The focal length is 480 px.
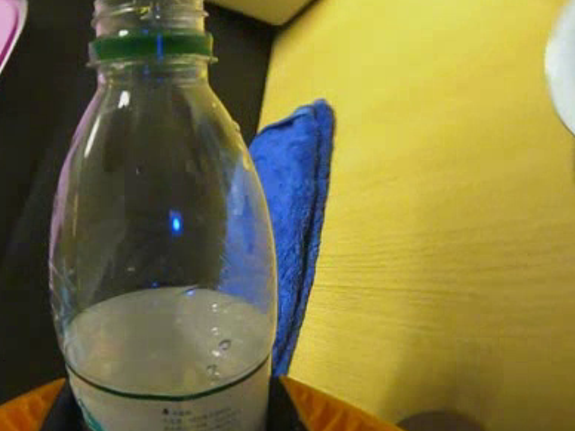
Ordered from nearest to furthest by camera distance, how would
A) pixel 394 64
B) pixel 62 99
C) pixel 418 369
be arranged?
1. pixel 418 369
2. pixel 394 64
3. pixel 62 99

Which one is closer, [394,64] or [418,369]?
[418,369]

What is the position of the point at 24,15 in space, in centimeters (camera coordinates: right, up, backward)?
(-26.5, 23.6, -39.4)

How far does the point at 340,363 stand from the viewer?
0.264 metres

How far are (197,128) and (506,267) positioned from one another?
15.3cm

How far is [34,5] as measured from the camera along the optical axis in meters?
0.403

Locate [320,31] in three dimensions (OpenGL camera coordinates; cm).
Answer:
(4.5, 22.6, -48.7)

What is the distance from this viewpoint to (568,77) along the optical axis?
0.131 metres

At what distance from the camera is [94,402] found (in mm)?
101

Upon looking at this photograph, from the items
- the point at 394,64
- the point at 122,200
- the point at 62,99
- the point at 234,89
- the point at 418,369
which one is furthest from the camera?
the point at 234,89

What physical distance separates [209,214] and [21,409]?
8.3 centimetres

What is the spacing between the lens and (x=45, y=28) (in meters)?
0.410

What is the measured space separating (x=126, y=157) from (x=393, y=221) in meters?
0.210

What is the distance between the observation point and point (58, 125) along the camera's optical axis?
16.39 inches

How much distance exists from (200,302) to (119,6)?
2.91 inches

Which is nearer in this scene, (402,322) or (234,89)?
(402,322)

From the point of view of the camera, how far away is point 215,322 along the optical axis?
0.327ft

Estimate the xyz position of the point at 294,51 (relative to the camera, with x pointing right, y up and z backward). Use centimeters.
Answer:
(1.5, 22.6, -55.1)

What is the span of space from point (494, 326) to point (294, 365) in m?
0.163

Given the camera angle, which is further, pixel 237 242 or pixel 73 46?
pixel 73 46

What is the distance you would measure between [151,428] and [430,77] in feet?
0.893

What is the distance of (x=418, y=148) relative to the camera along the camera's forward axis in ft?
0.903

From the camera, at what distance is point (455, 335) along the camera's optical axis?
0.649 ft
